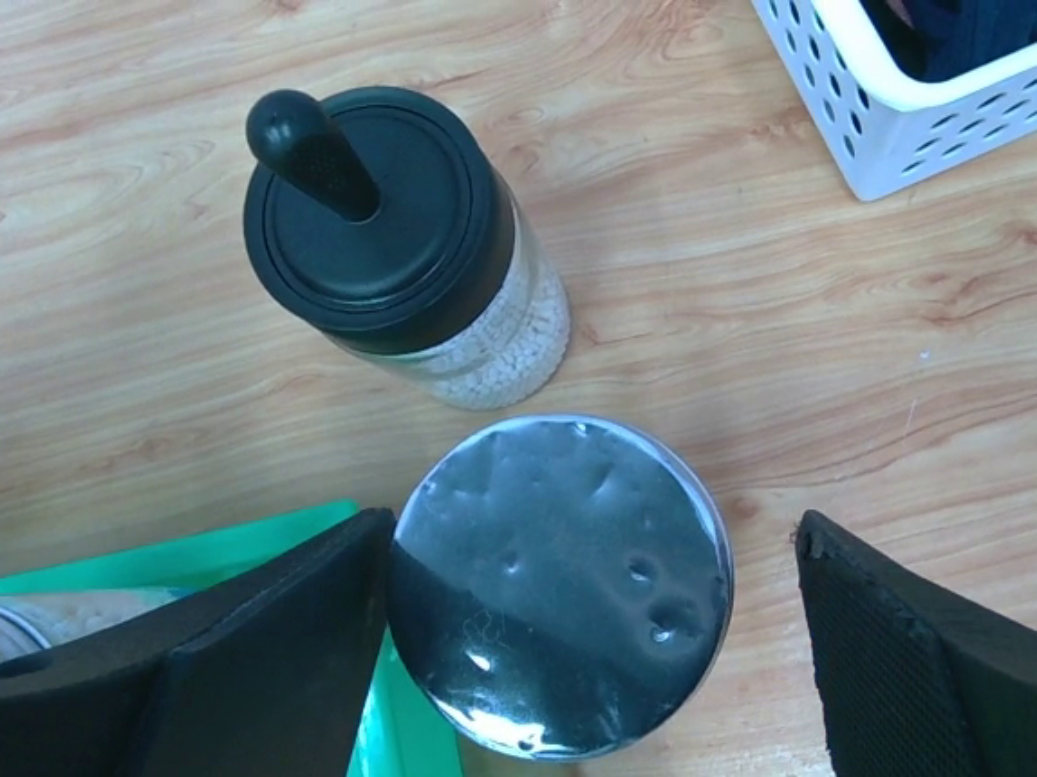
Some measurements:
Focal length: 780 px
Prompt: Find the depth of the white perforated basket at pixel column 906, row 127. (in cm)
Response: 21.8cm

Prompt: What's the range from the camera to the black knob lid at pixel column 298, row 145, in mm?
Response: 147mm

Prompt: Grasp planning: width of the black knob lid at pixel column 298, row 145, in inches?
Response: 0.6in

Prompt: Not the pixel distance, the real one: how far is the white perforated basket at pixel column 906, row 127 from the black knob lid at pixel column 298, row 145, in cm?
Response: 16.2cm

